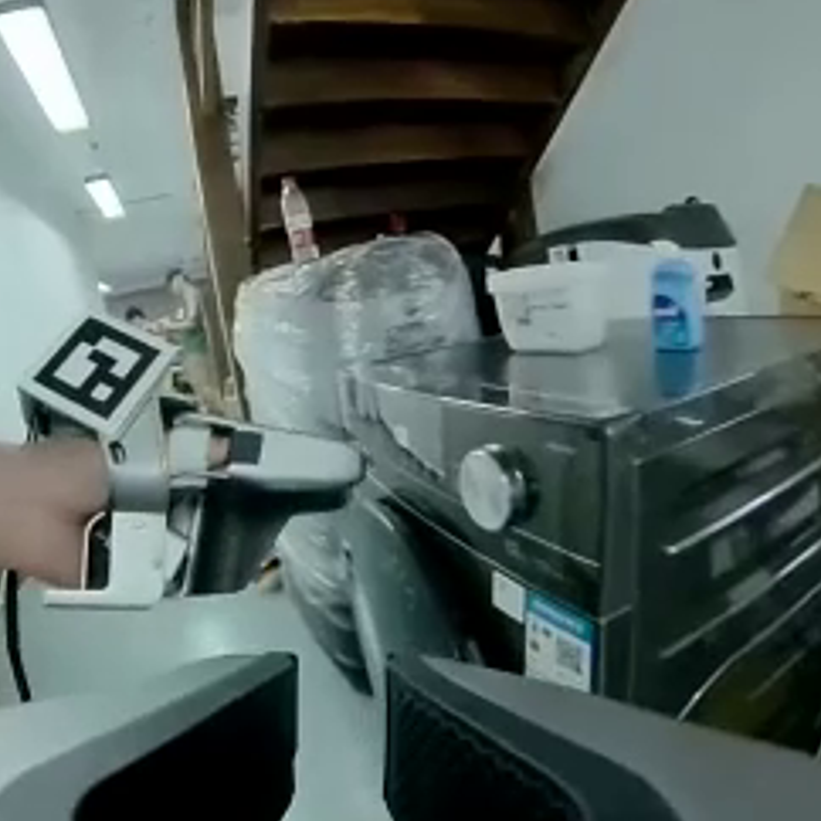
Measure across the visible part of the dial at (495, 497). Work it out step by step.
True size ≈ 6.6 cm
Edge pixels: (495, 446), (495, 530)
Size in pixels = 530 - 446 = 84 px
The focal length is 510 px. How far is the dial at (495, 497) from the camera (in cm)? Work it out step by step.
Distance from the camera = focal length × true size / size in pixels = 510 × 6.6 / 84 = 40.1 cm
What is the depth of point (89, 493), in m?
0.246
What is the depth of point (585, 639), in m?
0.326
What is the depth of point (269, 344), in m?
1.271
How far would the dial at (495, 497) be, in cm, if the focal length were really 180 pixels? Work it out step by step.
Distance from the camera = focal length × true size / size in pixels = 180 × 6.6 / 84 = 14.1 cm
